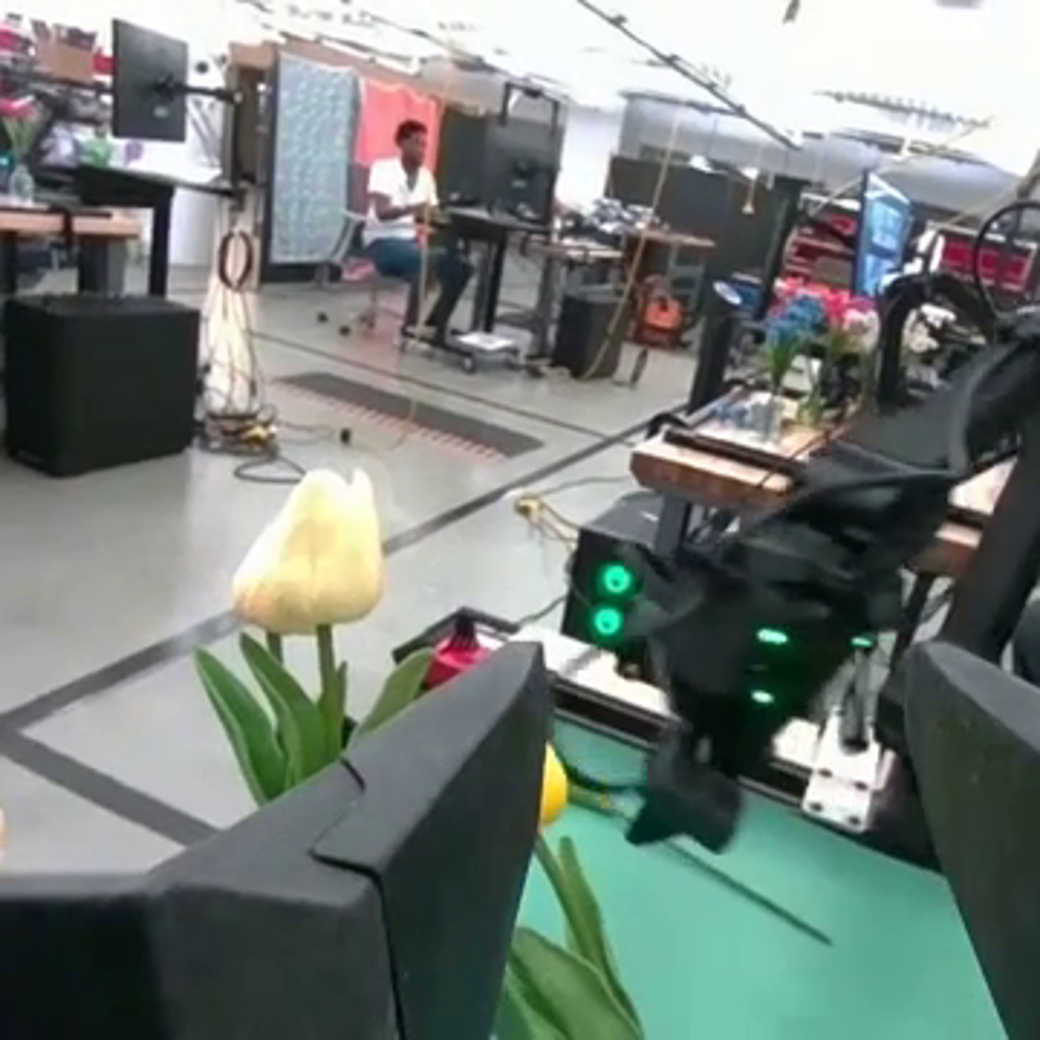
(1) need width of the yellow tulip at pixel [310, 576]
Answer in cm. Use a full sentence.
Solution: Side to side, the width of the yellow tulip at pixel [310, 576] is about 4.2 cm.
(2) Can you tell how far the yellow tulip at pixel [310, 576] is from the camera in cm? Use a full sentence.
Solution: The depth of the yellow tulip at pixel [310, 576] is 27.6 cm.
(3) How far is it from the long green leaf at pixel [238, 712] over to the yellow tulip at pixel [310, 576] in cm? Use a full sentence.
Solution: Taking depth into account, the long green leaf at pixel [238, 712] and the yellow tulip at pixel [310, 576] are 6.7 cm apart.
